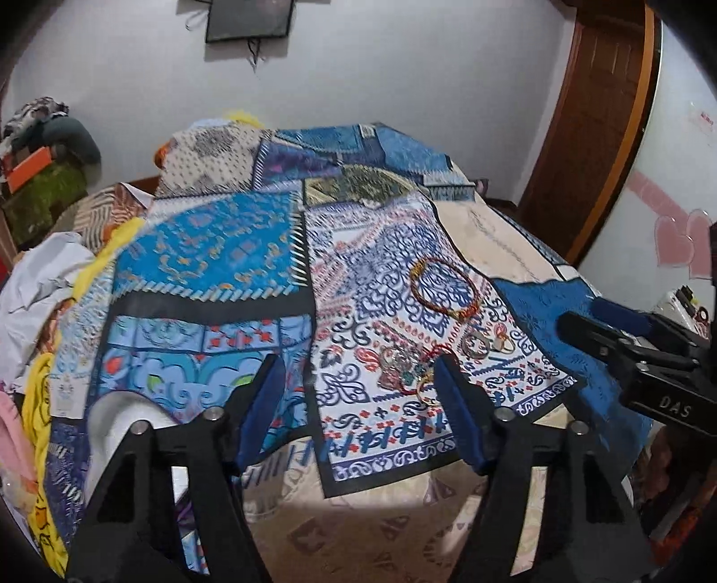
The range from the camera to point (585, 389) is 131 mm.
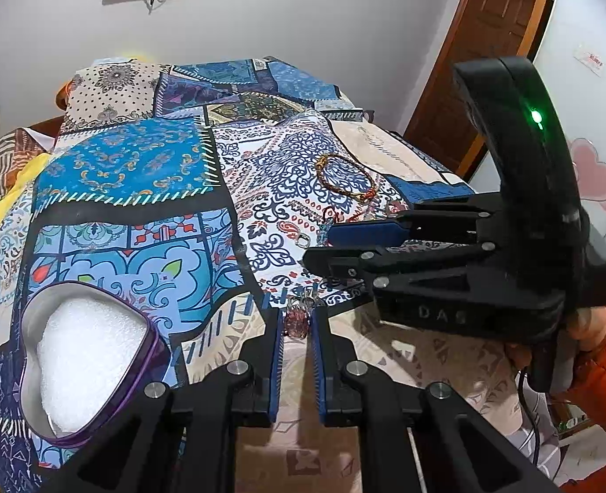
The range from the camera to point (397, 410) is 59 mm.
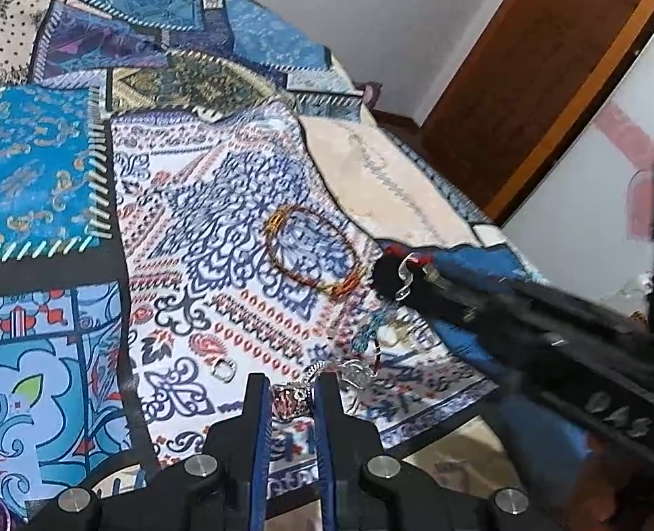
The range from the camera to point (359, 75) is 1925 mm.
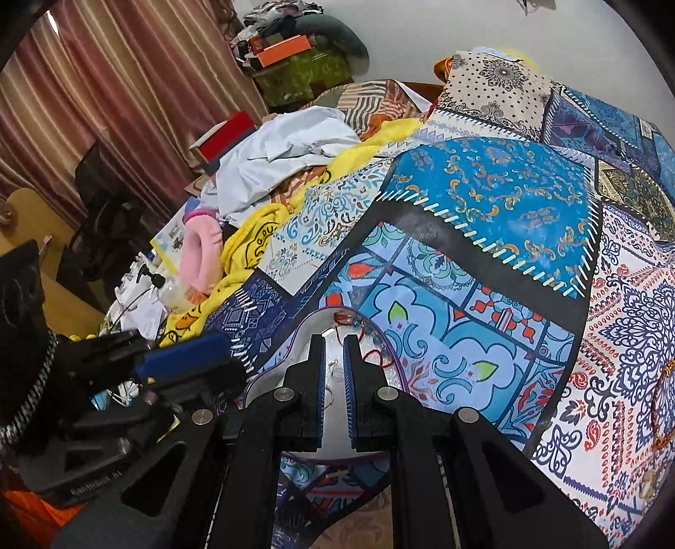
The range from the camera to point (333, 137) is 629 mm.
